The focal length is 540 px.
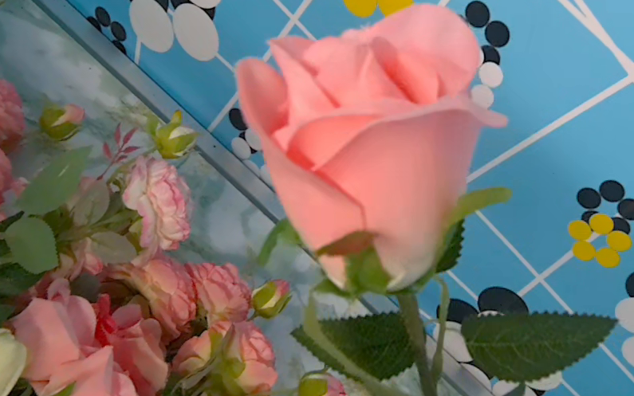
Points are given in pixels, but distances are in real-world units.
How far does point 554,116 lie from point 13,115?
0.437 m

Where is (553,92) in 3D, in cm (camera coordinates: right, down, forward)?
(19.0, -7.9, 39.4)

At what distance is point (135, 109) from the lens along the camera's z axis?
23.36 inches

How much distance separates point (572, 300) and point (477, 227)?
11.4cm

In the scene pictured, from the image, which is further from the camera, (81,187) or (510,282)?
(510,282)

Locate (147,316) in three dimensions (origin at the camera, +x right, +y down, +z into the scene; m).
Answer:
(-0.122, 0.081, 0.461)

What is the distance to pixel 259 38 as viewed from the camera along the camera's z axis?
1.747ft

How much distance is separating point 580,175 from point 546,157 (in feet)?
0.104

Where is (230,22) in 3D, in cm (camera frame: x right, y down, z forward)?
(-7.9, -16.3, 54.2)

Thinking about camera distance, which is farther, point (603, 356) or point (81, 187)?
point (603, 356)

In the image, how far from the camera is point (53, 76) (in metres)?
0.572

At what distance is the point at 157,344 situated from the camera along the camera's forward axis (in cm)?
43.9

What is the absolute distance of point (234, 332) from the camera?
1.428 feet

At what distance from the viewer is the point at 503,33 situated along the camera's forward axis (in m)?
0.391

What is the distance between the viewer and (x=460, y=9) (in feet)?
1.316

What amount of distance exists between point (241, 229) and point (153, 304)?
0.138 meters

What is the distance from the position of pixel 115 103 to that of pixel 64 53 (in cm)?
6.5

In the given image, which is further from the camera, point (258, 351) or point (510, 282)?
point (510, 282)

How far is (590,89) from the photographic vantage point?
375 millimetres

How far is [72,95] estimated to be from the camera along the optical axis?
0.570m

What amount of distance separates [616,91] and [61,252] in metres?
0.411
